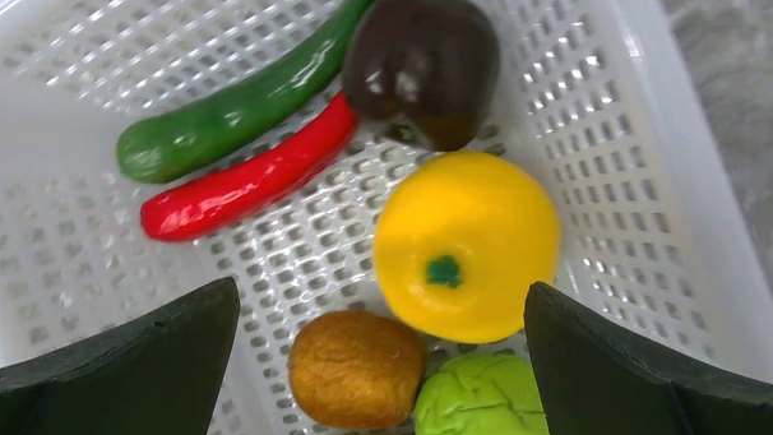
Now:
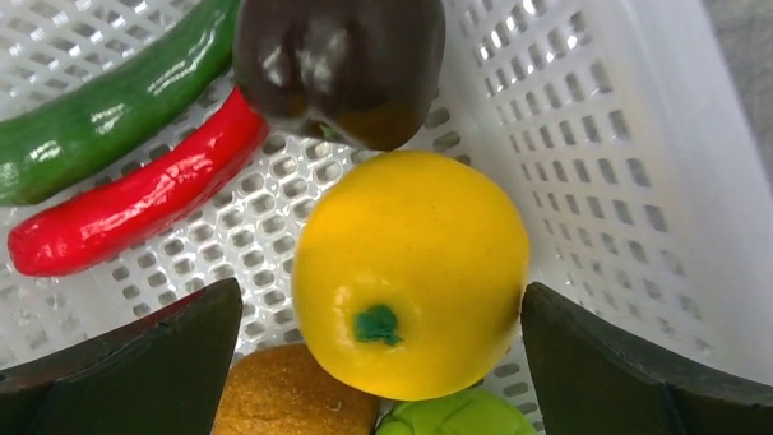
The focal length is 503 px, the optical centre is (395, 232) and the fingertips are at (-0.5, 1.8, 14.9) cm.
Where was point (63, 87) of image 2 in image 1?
[197, 94]
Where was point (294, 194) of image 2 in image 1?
[366, 189]
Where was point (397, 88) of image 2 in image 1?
[464, 100]
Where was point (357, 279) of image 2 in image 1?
[429, 236]
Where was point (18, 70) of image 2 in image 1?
[171, 80]
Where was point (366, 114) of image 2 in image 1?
[440, 118]
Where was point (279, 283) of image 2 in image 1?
[349, 261]
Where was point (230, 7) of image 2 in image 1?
[339, 38]
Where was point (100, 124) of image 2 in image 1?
[228, 121]
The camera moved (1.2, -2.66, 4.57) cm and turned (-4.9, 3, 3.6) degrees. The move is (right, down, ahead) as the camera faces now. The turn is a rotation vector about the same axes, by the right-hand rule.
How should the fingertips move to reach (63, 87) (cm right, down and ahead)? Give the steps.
In image 1: (197, 94)
Lens distortion: small
With the camera's turn undone = (197, 94) rotated by (4.9, -3, -3.6) degrees = (150, 57)
Shift in x = 150 − 63 = 87 px
Pixels from centre = 150 − 395 = -245 px
Depth = (focal length × move right − pixels from centre × move ahead) / shift = (503 × 1.2 − (-245) × 4.57) / 87 = (603.6 − (-1119.65)) / 87 = 1723.25 / 87 = 19.8 cm
Right of the camera ≈ -13.3 cm
Down from the camera ≈ -5.8 cm
From the fingertips = (right, down, depth) − fingertips = (-13.3, -5.8, 19.8) − (-0.5, 1.8, 14.9) = (-12.8, -7.6, 4.9) cm
Between the fingers? no
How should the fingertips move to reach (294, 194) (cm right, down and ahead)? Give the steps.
In image 1: (366, 189)
Lens distortion: small
With the camera's turn undone = (366, 189) rotated by (4.9, -3, -3.6) degrees = (335, 148)
Shift in y = 148 − 194 = -46 px
Pixels from centre = 148 − 232 = -84 px
Depth = (focal length × move down − pixels from centre × move ahead) / shift = (503 × (-2.66) − (-84) × 4.57) / (-46) = (-1337.98 − (-383.88)) / (-46) = -954.1 / (-46) = 20.7 cm
Right of the camera = (x − centre x) × depth / focal length = (294 − 395) × 20.7 / 503 = -4.2 cm
Down from the camera = (y − centre y) × depth / focal length = (194 − 232) × 20.7 / 503 = -1.6 cm
From the fingertips = (right, down, depth) − fingertips = (-4.2, -1.6, 20.7) − (-0.5, 1.8, 14.9) = (-3.7, -3.4, 5.8) cm
Between the fingers? no
